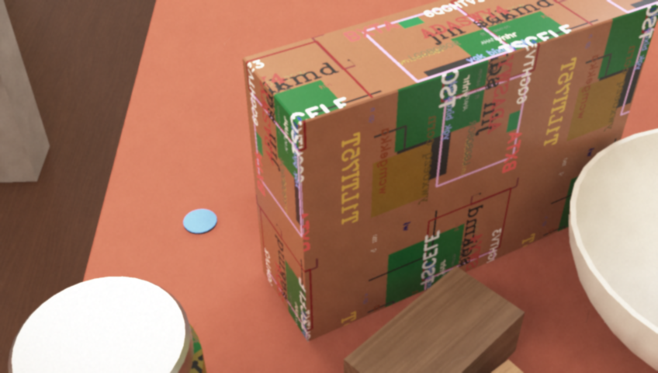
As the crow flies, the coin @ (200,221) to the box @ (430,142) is 7.6 inches.
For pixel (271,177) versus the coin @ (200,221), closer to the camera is pixel (271,177).
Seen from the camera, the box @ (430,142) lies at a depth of 15.9 inches.
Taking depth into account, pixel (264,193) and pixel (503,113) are 5.4 inches apart.
